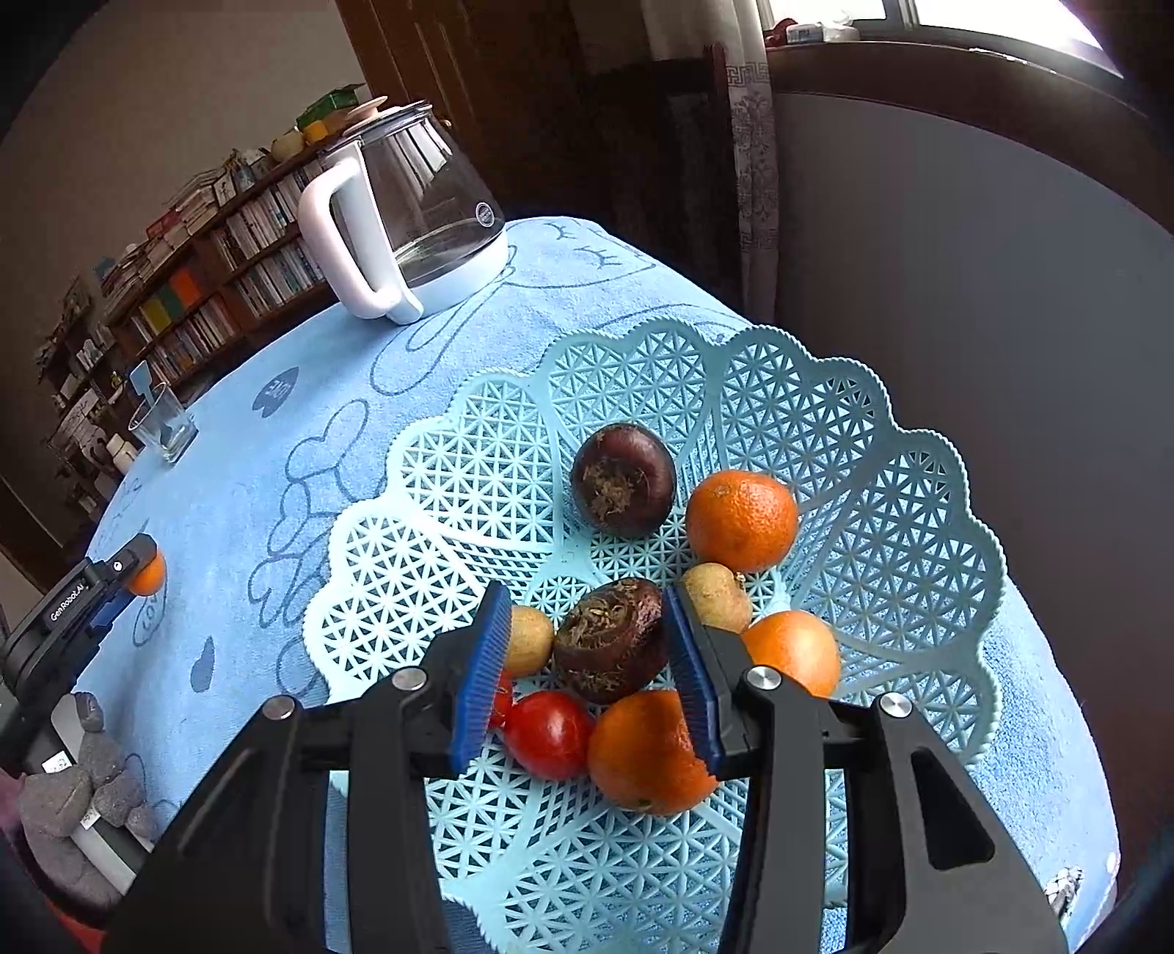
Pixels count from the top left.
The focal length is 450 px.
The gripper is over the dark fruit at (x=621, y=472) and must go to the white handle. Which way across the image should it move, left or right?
left

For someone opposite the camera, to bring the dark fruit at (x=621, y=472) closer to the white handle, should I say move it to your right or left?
right

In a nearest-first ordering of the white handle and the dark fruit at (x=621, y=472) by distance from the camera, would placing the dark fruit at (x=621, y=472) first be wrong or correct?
correct

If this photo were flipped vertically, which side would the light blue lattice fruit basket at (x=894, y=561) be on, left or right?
right

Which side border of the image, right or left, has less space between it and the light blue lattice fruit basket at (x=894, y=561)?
right

